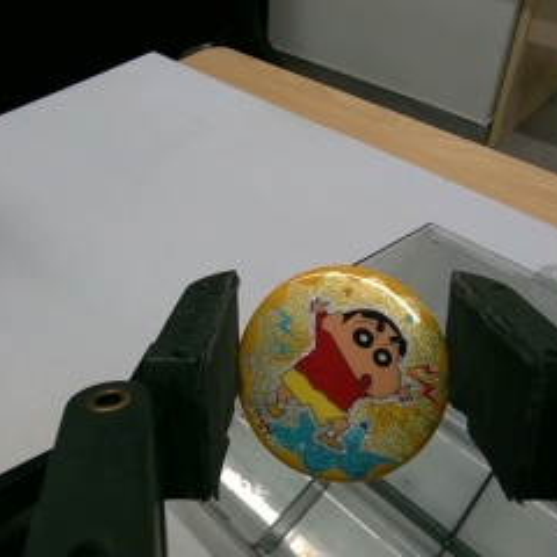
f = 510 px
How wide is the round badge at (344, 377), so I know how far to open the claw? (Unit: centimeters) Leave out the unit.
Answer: 3.6
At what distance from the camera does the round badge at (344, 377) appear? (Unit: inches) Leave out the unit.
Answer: 3.4
